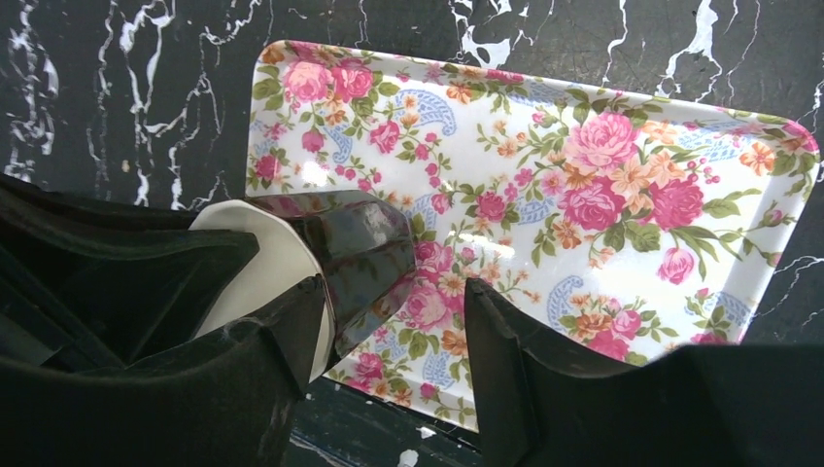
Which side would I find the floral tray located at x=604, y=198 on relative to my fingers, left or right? right
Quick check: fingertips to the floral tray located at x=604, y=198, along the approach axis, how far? 0.077 meters
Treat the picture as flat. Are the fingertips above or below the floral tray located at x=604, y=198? below
